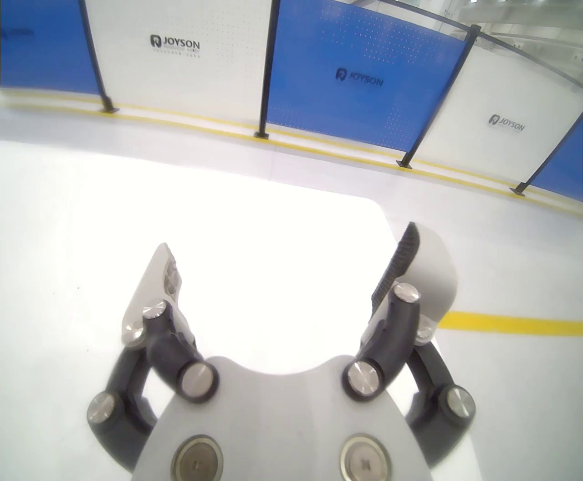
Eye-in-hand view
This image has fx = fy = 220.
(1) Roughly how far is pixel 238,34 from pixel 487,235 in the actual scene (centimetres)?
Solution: 244.6 cm
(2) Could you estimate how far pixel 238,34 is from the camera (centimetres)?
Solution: 160.6 cm
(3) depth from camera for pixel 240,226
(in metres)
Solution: 0.322 m
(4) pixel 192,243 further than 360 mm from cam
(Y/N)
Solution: N
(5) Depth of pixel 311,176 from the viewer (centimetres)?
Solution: 174.9 cm
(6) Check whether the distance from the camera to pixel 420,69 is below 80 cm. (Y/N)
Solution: N
